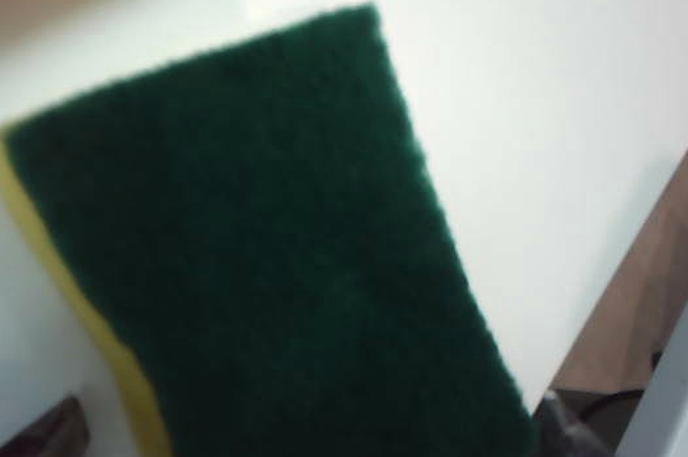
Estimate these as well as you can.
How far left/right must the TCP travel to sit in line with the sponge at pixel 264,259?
1.2 cm to the left
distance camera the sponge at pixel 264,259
roughly 12.3 cm
